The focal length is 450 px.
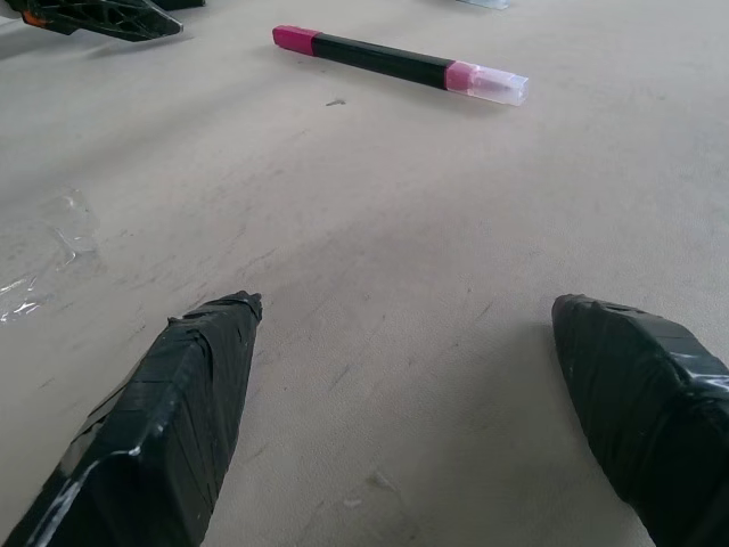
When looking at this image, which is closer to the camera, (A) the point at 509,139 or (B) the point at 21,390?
(B) the point at 21,390

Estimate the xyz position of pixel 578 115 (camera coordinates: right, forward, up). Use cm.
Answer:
(7.6, 15.5, 5.5)

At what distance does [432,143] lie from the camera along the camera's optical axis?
15.7cm

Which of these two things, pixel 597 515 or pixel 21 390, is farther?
pixel 21 390

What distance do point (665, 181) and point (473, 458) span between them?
0.333ft

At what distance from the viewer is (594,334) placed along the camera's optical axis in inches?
3.15

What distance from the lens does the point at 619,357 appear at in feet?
0.24

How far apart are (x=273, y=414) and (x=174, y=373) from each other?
0.04 m

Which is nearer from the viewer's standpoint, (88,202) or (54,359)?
(54,359)

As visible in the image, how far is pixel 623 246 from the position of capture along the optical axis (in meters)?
0.12

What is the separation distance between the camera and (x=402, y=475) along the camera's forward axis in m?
0.08

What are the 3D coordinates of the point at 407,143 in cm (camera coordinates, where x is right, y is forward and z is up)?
(1.7, 15.9, 4.6)

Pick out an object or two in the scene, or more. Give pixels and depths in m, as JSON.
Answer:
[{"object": "pink pen", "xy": [399, 64], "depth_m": 0.188}]

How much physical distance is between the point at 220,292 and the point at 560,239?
9.3cm

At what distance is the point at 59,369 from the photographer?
11.0 centimetres

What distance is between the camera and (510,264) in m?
0.12

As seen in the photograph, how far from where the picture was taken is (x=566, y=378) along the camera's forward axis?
0.09 meters

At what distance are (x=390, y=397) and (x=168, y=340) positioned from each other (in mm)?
47
